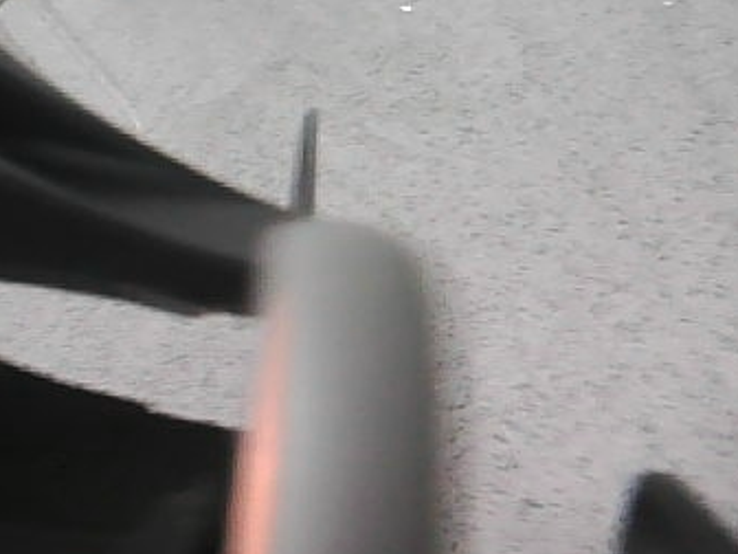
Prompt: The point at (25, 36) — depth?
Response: 98.8 centimeters

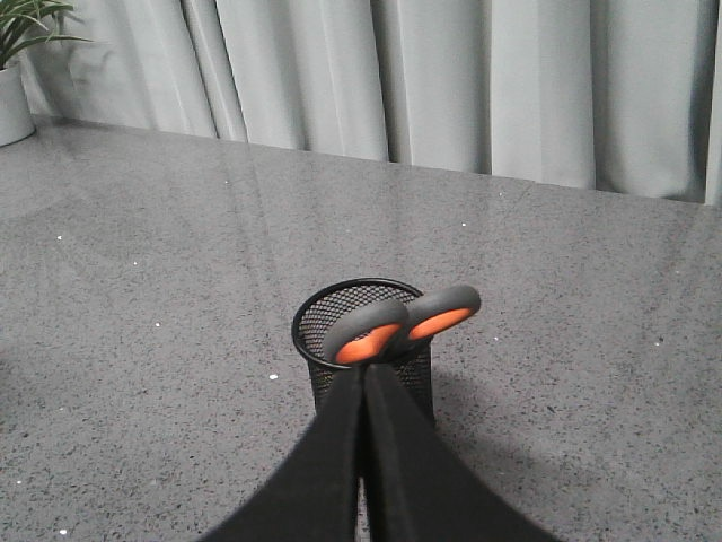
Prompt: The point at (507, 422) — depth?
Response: 38.2 centimeters

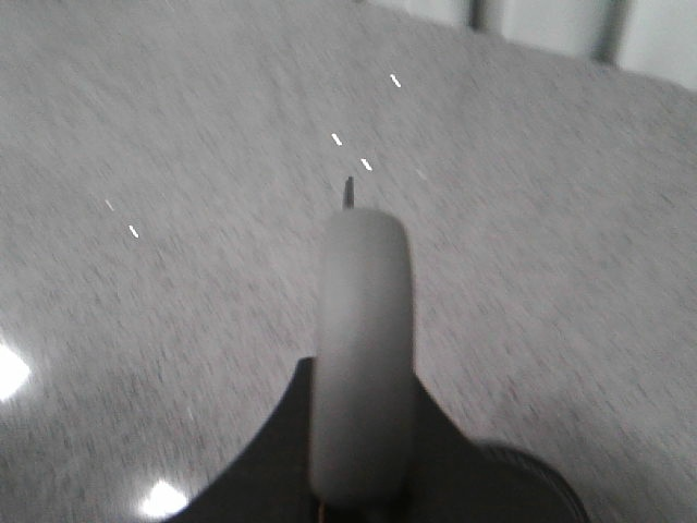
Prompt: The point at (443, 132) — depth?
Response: 50.2 centimeters

